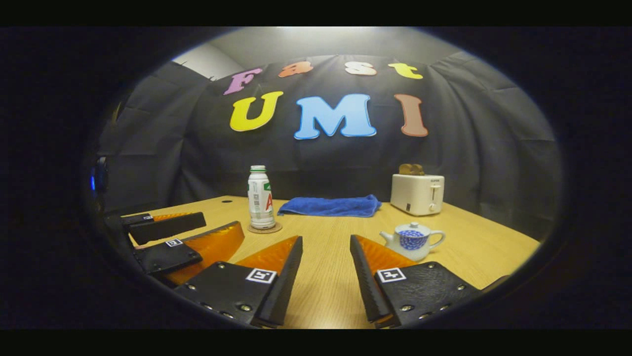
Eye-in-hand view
[request] How far is it from the point at [393, 165] over to the white teapot seen at [413, 241] (cm)?
[reply] 52.7 centimeters
[request] How far is it from the blue towel seen at [330, 205] over to the white toaster seen at [417, 194] (cm)?
[reply] 30.8 centimeters
[request] How far is it from the point at [292, 99] over to the round coaster seen at [264, 228] (cm)?
[reply] 73.2 centimeters
[request] How far is it from the point at [316, 113] over to the point at [270, 265] (cm)?
[reply] 73.7 centimeters
[request] How far is it from the point at [287, 139] over to the point at [278, 291] (cm)?
[reply] 73.1 centimeters
[request] What is the depth value of the point at [270, 265] (cm)?
[reply] 9.0 centimeters
